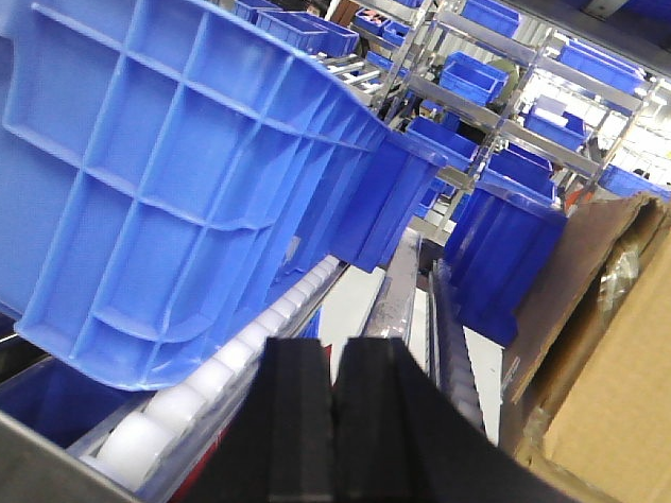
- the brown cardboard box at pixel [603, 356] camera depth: 11in
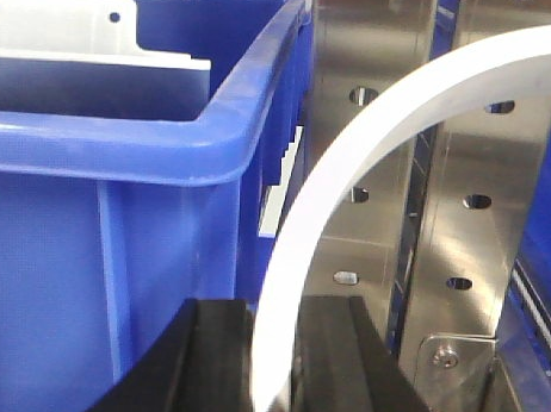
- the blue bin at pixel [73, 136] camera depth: 6in
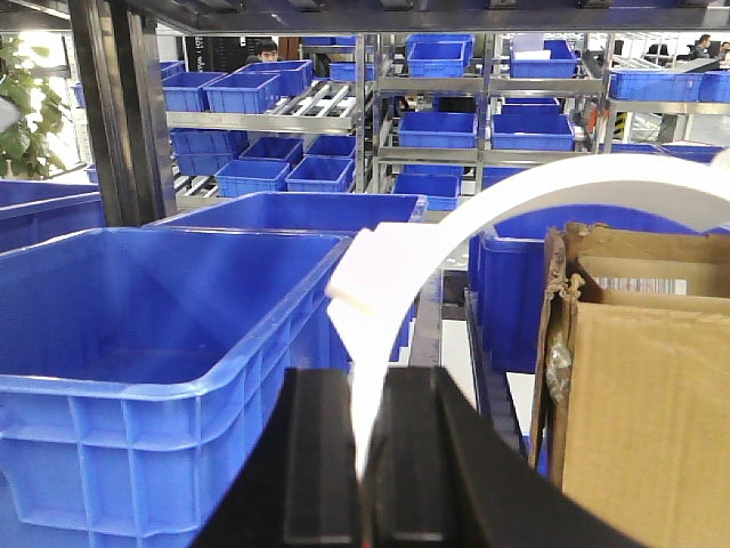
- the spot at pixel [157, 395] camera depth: 10in
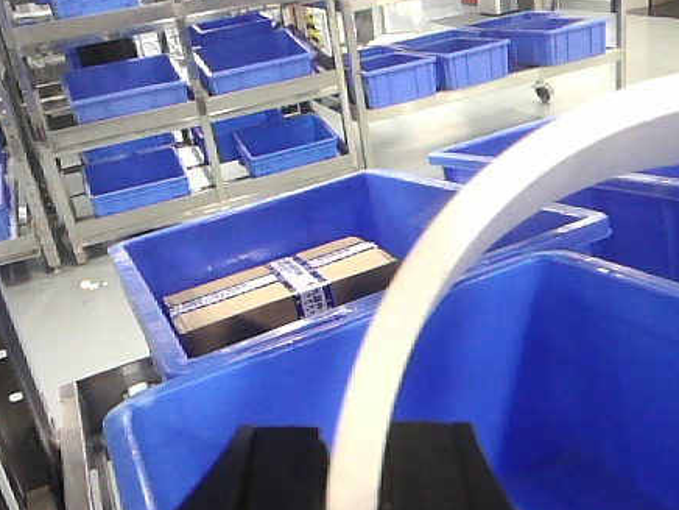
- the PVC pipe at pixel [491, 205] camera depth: 4in
